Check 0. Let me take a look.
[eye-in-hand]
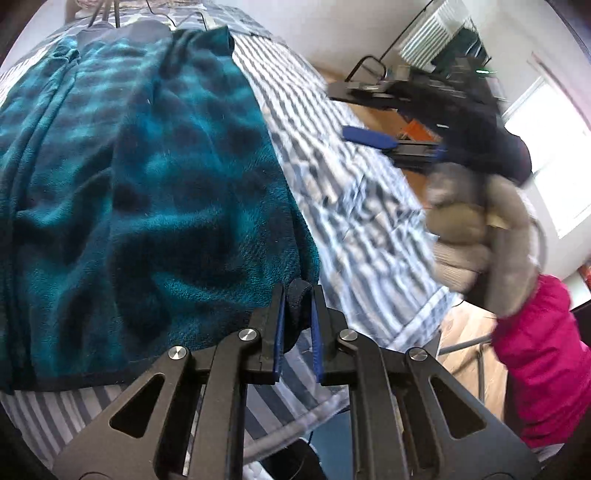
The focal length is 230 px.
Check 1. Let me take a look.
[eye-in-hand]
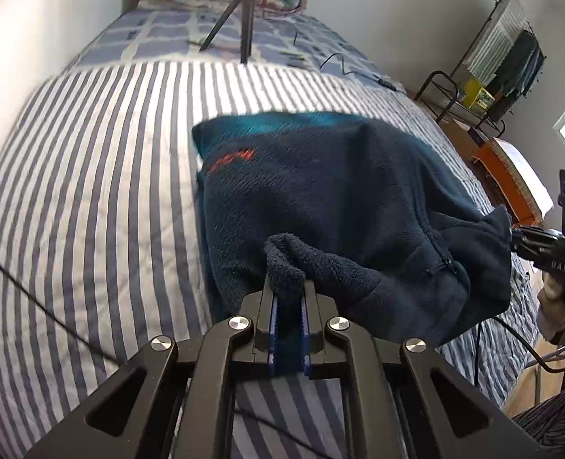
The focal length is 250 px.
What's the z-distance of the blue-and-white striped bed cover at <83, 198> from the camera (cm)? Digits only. 18.9
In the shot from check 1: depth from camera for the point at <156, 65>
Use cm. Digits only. 35.0
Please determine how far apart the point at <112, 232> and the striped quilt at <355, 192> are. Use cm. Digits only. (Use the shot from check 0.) 25.0
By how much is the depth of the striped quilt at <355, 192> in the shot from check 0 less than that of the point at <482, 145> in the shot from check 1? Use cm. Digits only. 127.3
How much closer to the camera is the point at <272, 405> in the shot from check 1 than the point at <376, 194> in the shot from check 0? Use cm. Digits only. 12.8
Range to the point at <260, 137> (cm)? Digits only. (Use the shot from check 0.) 19.6
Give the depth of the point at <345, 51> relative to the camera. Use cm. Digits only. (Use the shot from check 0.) 159.7
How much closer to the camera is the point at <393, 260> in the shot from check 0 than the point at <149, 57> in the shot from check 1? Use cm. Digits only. 11.8
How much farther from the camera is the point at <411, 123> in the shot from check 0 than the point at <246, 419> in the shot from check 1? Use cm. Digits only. 144.1
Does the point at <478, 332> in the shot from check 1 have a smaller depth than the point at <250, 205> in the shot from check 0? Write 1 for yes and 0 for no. 0
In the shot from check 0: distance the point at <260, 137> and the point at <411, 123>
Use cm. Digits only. 192.5
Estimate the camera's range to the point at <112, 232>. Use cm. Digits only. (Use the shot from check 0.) 10.9
